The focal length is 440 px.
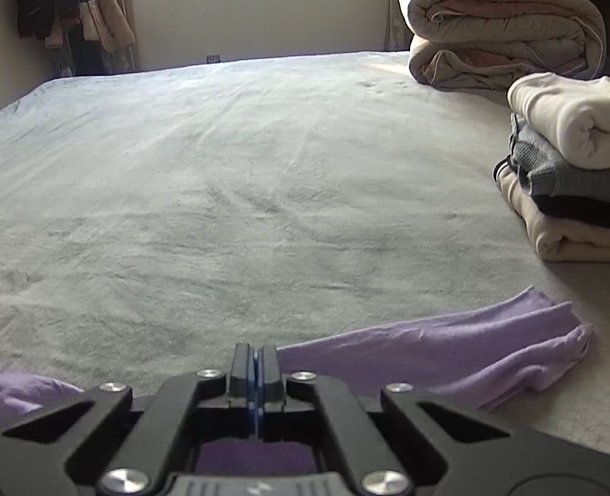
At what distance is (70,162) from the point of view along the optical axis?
2.342 ft

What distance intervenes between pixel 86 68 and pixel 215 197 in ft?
7.987

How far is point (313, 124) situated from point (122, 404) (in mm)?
719

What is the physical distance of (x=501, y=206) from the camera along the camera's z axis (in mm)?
468

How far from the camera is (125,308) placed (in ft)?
1.177

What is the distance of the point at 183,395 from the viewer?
0.090m

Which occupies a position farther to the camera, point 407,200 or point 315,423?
point 407,200

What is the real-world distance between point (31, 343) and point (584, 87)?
1.885 feet

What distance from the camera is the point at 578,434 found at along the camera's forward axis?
221mm

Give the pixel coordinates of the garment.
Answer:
[450, 352]

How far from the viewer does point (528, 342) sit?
0.265m

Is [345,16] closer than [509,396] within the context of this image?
No

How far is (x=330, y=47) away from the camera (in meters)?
2.381

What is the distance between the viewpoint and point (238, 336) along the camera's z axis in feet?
1.065

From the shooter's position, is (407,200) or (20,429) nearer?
(20,429)

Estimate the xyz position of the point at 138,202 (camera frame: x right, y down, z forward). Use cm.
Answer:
(-21.1, -5.9, 53.5)

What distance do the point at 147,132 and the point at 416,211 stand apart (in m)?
0.577

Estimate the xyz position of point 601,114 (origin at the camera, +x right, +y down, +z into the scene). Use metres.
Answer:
(0.250, -0.109, 0.296)
